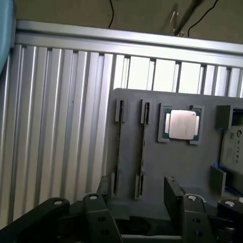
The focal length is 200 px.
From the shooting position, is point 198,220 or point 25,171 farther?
point 25,171

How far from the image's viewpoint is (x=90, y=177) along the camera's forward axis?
31.1 cm

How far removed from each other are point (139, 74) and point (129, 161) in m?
0.135

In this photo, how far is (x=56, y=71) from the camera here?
305 mm

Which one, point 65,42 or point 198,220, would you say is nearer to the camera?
point 198,220

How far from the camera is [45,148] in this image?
1.014 feet

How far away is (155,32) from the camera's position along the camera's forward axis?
3.693 ft

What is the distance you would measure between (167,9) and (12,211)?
1.202 m

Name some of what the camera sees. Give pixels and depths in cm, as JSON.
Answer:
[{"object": "ram", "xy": [118, 151], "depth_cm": 30.3}, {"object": "grey holder", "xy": [161, 167], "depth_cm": 30.6}, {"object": "processor", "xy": [182, 125], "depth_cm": 29.0}, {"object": "table", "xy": [60, 127], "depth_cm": 30.8}]

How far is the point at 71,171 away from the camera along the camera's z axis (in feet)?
1.020

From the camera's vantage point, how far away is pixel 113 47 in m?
0.304

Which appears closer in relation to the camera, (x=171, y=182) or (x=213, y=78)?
(x=171, y=182)

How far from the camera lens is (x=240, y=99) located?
0.993ft

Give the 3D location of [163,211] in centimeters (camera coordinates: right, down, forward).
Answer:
(6.6, 14.0, 30.8)

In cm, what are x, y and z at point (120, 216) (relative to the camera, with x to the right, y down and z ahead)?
(-0.1, 13.4, 27.8)

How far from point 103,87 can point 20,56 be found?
13.6 cm

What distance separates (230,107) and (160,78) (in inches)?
4.16

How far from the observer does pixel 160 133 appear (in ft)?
0.966
